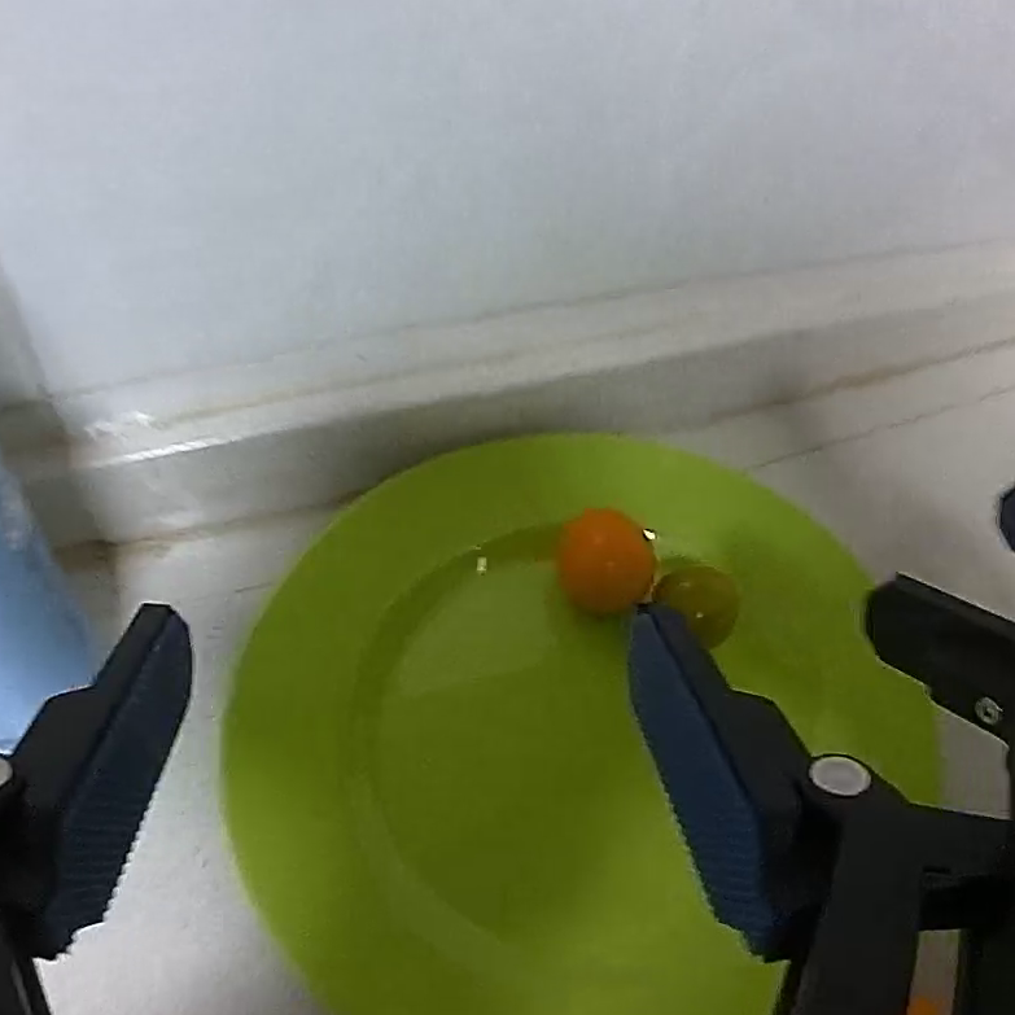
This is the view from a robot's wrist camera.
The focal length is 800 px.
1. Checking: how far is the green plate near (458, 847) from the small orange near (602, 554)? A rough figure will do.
roughly 4 inches
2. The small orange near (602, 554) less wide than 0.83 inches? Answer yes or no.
No.
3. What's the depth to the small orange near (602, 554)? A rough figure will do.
It's 9 inches away.
